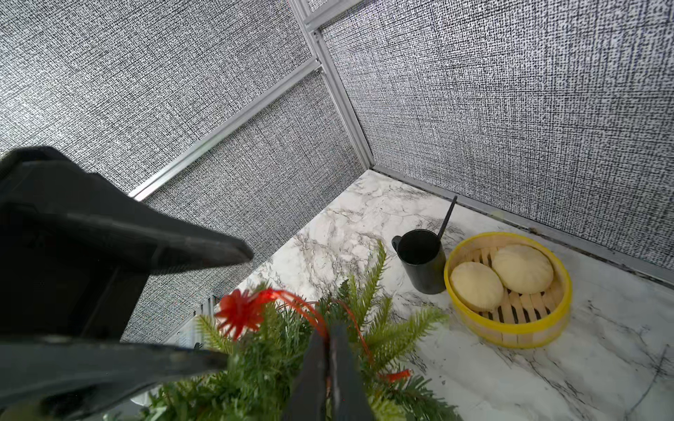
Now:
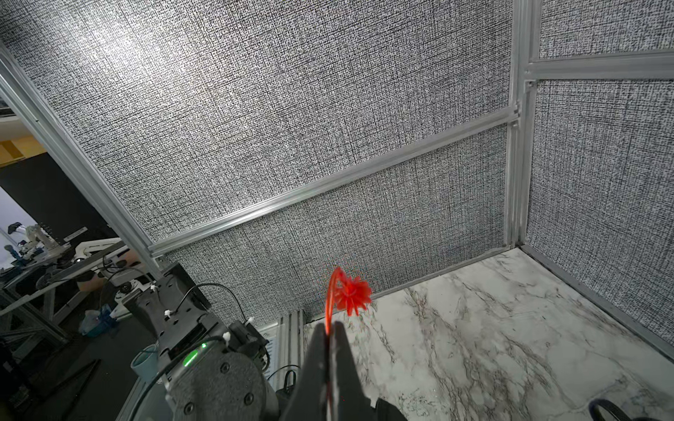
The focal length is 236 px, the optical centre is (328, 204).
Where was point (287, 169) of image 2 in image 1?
[130, 165]
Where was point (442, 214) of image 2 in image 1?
[303, 163]
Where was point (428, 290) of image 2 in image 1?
[309, 228]
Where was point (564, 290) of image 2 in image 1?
[393, 184]
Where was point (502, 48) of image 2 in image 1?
[284, 10]
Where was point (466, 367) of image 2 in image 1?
[333, 267]
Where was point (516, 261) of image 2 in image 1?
[366, 179]
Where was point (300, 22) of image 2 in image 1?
[74, 18]
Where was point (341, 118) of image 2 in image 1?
[165, 102]
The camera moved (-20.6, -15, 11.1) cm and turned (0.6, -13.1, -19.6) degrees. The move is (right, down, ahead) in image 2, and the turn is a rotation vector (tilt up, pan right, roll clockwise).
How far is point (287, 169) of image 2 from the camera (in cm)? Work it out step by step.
Match in image 1: (130, 165)
Lens distortion: small
With the camera's turn undone = (130, 165) rotated by (-0.6, 13.1, 19.6) degrees = (227, 126)
Parallax in x = 227 - 287 = -60 px
Pixels from centre = 227 - 328 = -101 px
Depth = (focal length · move right - pixels from centre · move ahead) / parallax = (236 · (-20.6) - (-101) · 11.1) / (-60) = (-4861.6 - (-1121.1)) / (-60) = -3740.5 / (-60) = 62.3 cm
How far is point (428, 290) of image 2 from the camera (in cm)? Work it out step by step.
Match in image 1: (309, 228)
Lens distortion: small
With the camera's turn undone = (309, 228) rotated by (-0.6, 13.1, 19.6) degrees = (355, 232)
Parallax in x = 355 - 428 = -73 px
Pixels from centre = 355 - 328 = 27 px
Depth = (focal length · move right - pixels from centre · move ahead) / parallax = (236 · (-20.6) - 27 · 11.1) / (-73) = (-4861.6 - 299.7) / (-73) = -5161.3 / (-73) = 70.7 cm
